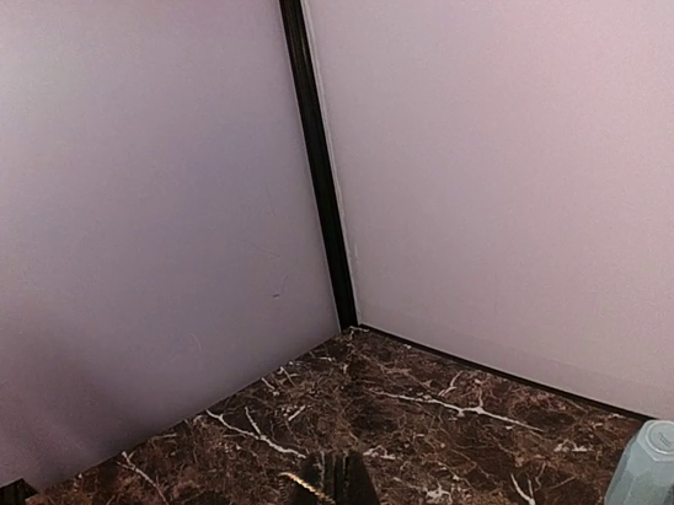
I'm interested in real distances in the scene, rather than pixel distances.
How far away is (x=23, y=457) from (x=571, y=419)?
2.744 feet

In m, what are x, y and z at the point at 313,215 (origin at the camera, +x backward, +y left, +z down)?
(-0.838, 0.048, -0.073)

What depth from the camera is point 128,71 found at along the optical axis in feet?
1.830

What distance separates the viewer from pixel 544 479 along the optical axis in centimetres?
40.7

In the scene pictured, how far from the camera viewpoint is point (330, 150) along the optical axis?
2.634ft

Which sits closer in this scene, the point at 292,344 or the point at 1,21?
the point at 1,21

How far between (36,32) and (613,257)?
85.6cm

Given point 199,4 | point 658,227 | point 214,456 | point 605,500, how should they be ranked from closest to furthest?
point 605,500 < point 658,227 < point 214,456 < point 199,4

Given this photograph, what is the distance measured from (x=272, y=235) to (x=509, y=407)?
0.506 m

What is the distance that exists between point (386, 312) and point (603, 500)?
54.3cm

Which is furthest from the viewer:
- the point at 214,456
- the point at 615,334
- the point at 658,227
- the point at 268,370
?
the point at 268,370

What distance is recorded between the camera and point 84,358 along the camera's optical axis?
0.567 m

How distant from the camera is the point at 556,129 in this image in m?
0.468

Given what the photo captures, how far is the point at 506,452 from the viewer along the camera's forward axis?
466mm

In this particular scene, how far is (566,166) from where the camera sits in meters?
0.474

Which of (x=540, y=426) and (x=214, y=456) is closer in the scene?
(x=540, y=426)

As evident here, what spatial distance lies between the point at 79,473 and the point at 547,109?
907mm

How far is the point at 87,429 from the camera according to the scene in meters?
0.573

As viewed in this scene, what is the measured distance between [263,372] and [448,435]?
0.409 meters

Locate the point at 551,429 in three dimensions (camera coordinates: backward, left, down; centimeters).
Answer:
(-48.0, -28.8, 23.6)

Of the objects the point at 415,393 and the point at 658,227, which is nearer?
the point at 658,227

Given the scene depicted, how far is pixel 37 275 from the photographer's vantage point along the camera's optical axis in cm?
51.0

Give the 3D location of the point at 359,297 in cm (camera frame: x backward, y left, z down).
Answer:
(-88.3, -4.8, 9.6)
